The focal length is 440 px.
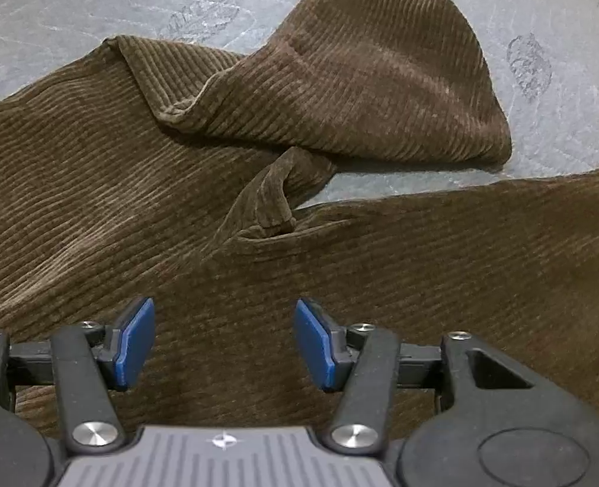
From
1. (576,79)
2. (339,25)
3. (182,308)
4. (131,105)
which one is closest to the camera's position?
(182,308)

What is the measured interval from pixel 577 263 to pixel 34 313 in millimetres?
445

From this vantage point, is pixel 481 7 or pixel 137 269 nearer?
pixel 137 269

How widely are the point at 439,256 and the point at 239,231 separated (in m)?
0.16

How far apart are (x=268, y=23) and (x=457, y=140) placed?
238 millimetres

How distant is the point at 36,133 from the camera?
0.31m

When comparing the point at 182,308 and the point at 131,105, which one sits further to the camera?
the point at 131,105

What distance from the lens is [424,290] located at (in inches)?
12.68

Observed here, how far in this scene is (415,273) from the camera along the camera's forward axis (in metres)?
0.33

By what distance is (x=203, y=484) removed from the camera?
5.5 cm

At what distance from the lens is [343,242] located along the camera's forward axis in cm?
32.3

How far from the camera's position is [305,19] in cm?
43.4

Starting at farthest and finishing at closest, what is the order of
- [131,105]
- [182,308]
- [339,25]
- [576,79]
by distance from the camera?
[576,79] → [339,25] → [131,105] → [182,308]

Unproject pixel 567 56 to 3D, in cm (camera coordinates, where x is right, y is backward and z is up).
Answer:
(42.9, -55.3, 26.8)

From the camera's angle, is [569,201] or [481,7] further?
[481,7]

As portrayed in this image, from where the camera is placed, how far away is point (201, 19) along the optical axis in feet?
1.40

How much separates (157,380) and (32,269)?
0.12 metres

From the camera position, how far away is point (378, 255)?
325 millimetres

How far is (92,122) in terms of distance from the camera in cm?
33.1

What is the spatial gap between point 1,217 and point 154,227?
12.1 centimetres

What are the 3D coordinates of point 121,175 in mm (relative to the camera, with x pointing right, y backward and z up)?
(-135, -318, 51)

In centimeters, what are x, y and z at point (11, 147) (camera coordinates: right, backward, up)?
(-23.3, -30.3, 7.5)

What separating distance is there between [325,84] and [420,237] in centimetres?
15.0
